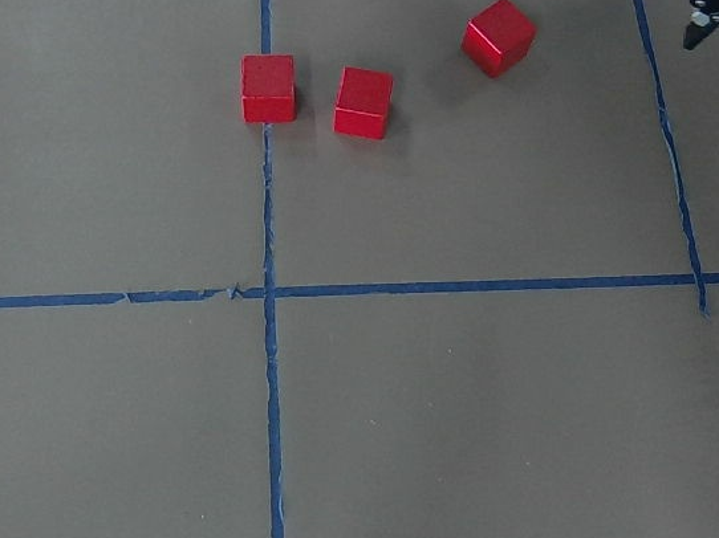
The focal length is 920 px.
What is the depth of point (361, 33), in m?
0.955
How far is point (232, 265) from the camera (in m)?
0.844
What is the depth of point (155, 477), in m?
0.767
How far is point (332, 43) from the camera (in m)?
0.947
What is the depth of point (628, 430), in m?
0.799
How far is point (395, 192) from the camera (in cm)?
88.2
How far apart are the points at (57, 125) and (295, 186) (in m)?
0.240
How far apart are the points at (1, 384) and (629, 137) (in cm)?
63.6
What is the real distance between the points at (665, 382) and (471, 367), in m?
0.173
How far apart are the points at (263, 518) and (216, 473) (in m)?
0.054
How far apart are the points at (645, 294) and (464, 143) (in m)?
0.221
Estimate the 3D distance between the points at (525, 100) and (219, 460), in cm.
45.9
